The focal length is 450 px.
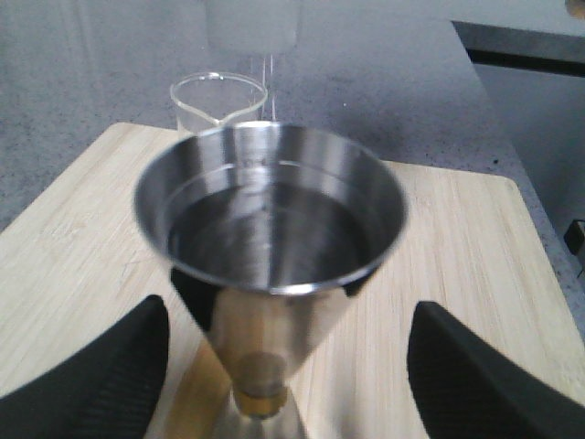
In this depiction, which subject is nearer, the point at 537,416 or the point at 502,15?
the point at 537,416

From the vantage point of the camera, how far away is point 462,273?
0.751 feet

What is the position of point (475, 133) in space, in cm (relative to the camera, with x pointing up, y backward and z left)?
(5.9, -39.2, -15.8)

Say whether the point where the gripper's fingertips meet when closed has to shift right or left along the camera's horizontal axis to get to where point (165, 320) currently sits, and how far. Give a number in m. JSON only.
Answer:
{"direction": "left", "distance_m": 0.030}

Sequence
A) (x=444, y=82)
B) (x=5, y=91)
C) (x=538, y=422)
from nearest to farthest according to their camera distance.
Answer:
(x=538, y=422), (x=5, y=91), (x=444, y=82)

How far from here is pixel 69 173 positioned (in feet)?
0.876

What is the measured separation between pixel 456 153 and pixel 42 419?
348 millimetres

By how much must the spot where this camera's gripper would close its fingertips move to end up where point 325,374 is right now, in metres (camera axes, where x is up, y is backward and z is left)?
(-0.035, -0.062, -0.013)

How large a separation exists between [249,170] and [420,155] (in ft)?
0.900

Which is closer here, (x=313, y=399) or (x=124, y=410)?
(x=124, y=410)

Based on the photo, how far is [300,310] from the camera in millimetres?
72

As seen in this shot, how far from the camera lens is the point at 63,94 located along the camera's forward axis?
15.11 inches

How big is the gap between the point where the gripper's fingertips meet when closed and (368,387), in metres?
0.077

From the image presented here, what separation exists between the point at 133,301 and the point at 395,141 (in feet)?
0.805

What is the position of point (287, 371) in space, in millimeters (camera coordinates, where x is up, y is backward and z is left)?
(-38, -102, 1)

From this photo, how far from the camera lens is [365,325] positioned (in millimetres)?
199

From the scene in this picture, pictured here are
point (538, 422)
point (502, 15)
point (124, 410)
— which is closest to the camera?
point (538, 422)

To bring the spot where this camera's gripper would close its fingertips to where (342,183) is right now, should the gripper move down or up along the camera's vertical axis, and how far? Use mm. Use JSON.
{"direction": "up", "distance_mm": 37}

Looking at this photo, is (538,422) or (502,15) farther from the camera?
(502,15)

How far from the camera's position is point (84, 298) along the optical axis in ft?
0.647

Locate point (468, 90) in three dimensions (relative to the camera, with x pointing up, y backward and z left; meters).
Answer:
(0.114, -0.465, -0.180)

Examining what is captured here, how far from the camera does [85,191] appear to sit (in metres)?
0.255

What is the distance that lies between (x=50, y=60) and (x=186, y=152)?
0.424 m

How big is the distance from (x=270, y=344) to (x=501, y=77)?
763 millimetres

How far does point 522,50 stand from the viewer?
700mm

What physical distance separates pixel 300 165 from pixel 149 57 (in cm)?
41.8

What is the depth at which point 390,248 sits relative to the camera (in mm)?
81
